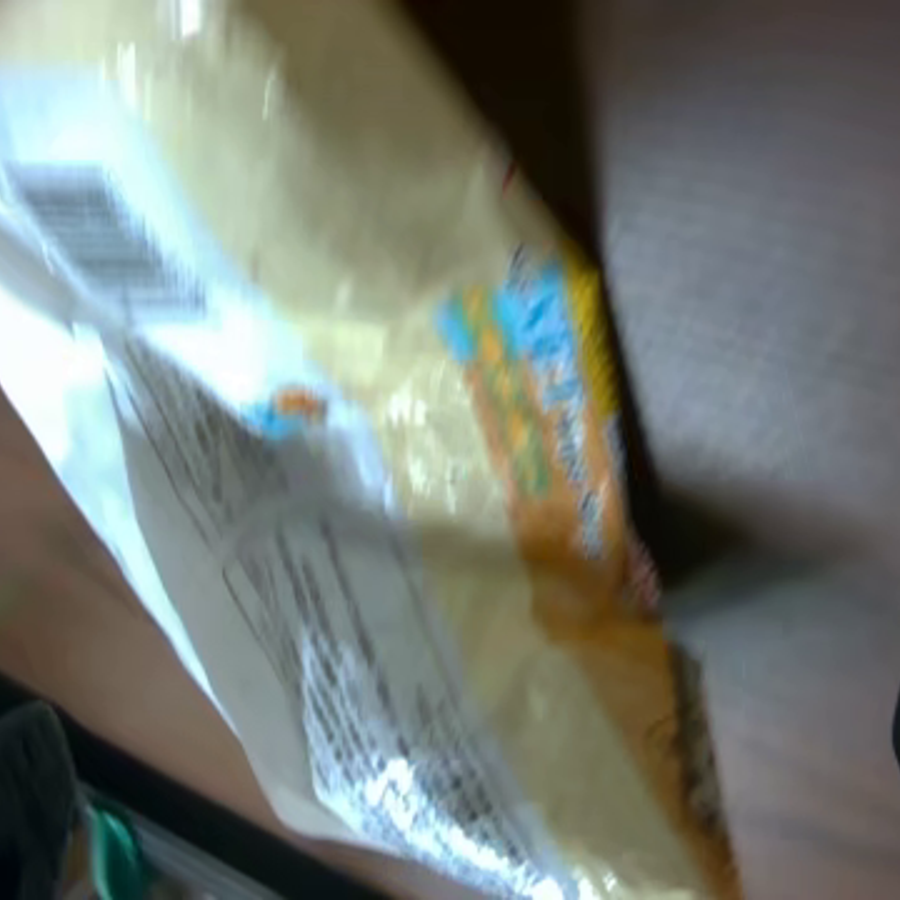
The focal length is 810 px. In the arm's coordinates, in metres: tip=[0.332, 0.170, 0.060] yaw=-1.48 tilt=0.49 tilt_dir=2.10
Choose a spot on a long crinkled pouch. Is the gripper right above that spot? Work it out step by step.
Long crinkled pouch: at (366, 551)
Where the gripper would land: (585, 510)
Gap right in the image ≈ -0.031 m
Gap up in the image ≈ -0.007 m
Image right, in the arm's axes = (cos(yaw), sin(yaw)) = (cos(-1.48), sin(-1.48)) = (0.091, -0.996)
Image up, in the arm's axes = (-sin(yaw), cos(yaw)) = (0.996, 0.091)
Move = gap right · image right + gap up · image up = -0.031 · (0.091, -0.996) + (-0.007) · (0.996, 0.091) = (-0.010, 0.030) m
Goal = tip + move = (0.332, 0.170) + (-0.010, 0.030) = (0.322, 0.200) m
Length of the move = √((-0.010)² + 0.030²) = 0.032 m
Lined up (within 0.02 m)? 0.032 ≥ 0.02, so no
